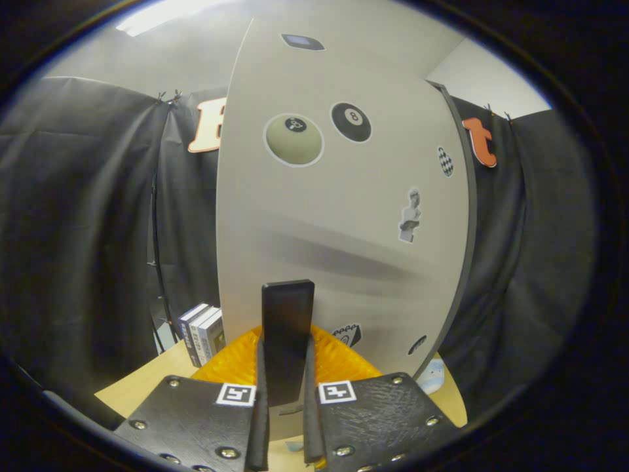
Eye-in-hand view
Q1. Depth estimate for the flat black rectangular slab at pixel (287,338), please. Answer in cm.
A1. 12.0 centimetres

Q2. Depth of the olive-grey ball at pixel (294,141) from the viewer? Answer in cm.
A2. 13.1 centimetres

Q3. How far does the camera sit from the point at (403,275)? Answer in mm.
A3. 165 millimetres

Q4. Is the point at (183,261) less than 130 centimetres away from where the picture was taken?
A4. yes

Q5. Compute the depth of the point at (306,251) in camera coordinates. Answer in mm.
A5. 139 millimetres

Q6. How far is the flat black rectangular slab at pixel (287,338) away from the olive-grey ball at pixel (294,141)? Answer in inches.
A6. 5.8 inches

